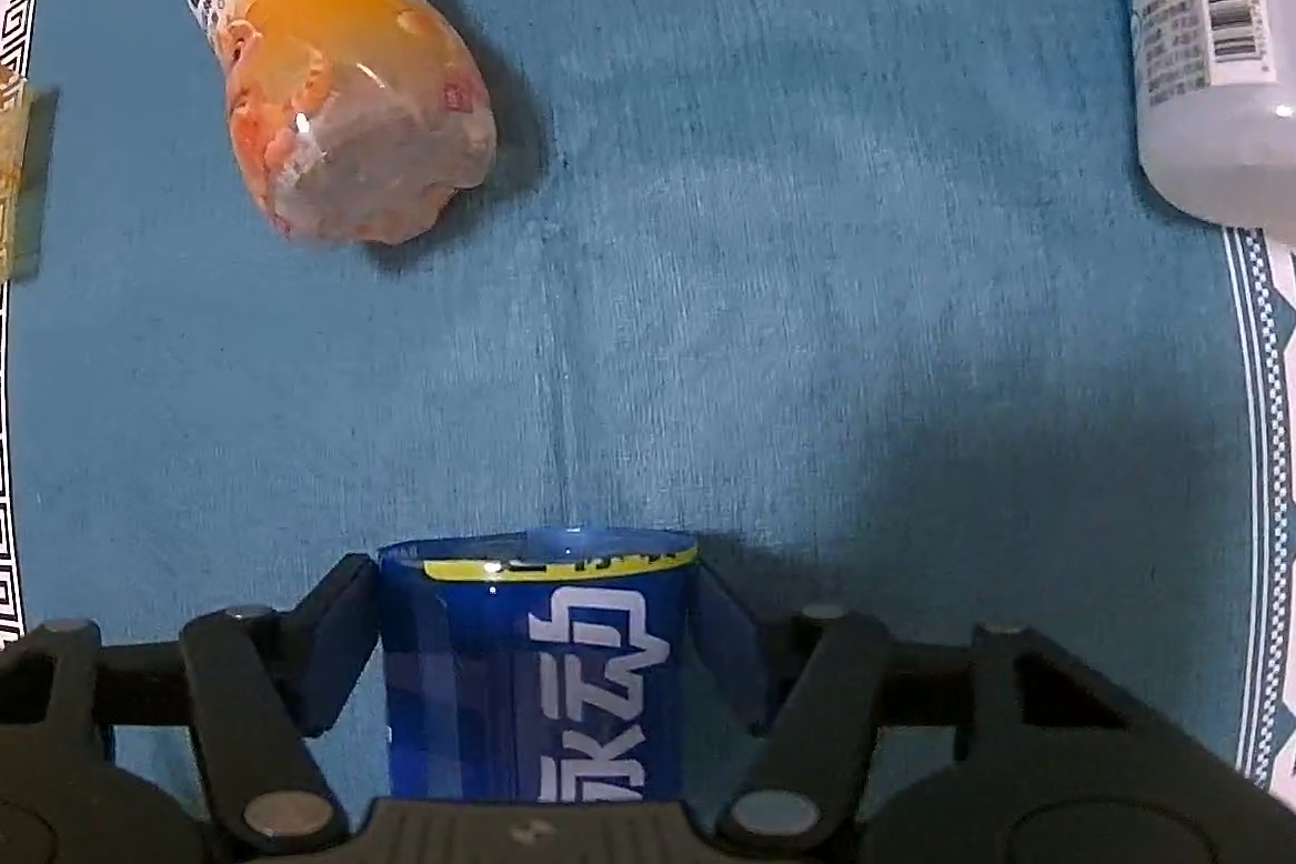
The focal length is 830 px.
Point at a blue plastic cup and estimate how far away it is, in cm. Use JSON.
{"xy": [531, 649], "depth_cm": 12.3}
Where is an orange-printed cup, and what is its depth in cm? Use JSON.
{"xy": [359, 112], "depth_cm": 15.7}
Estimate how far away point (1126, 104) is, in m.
0.15
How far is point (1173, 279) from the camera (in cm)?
14.3
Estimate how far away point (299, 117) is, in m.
0.16
